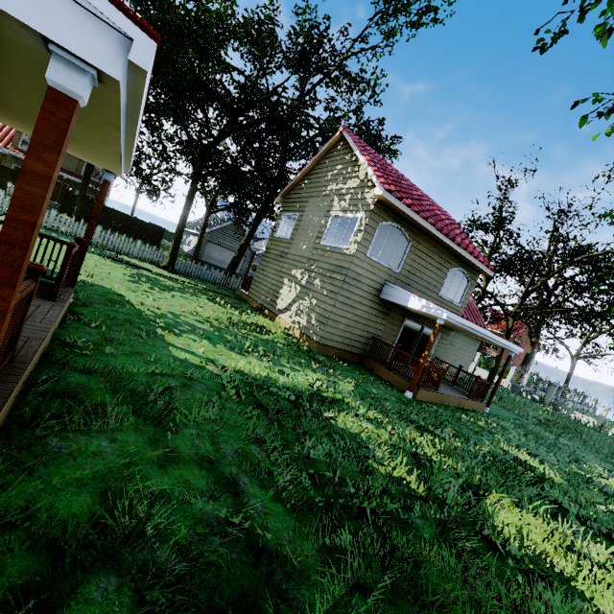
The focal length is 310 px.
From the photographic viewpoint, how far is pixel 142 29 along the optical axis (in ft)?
5.39

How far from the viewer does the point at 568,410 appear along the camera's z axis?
24188mm

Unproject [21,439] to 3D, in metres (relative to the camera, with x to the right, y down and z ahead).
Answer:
(-2.55, 1.19, 2.75)

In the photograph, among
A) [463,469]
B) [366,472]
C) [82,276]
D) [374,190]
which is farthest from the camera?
[374,190]

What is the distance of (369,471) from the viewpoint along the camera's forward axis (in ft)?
14.6

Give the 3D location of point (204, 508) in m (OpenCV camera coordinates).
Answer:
(-0.93, 1.84, 2.80)

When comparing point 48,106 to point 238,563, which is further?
point 238,563

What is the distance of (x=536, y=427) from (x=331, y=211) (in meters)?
14.1

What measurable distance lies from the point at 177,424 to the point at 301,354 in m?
6.13

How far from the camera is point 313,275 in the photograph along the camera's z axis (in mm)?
13148

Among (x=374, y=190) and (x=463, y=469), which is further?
(x=374, y=190)

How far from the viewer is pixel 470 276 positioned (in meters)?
15.3

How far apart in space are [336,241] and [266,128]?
1128 cm

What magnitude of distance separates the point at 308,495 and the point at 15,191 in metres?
3.71

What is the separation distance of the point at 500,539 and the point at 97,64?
20.2ft

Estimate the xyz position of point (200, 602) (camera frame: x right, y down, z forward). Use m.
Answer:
(-0.67, 1.84, 1.91)

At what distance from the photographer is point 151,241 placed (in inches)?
1276

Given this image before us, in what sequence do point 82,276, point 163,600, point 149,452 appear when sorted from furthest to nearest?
1. point 82,276
2. point 149,452
3. point 163,600

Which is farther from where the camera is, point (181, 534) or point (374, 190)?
point (374, 190)

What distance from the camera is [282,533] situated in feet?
9.23

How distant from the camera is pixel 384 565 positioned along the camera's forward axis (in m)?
2.97

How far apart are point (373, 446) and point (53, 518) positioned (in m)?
4.22

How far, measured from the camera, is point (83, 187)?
2572cm
